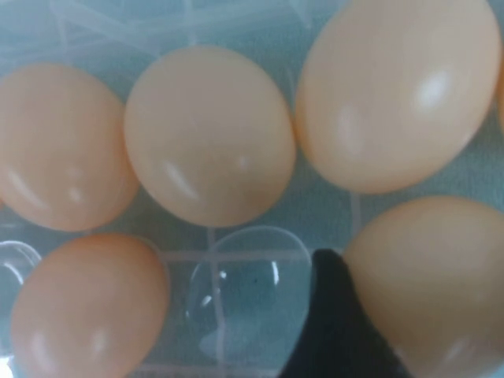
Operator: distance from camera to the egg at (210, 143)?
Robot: 10.9 cm.
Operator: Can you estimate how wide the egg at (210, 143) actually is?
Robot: 4.1 cm.
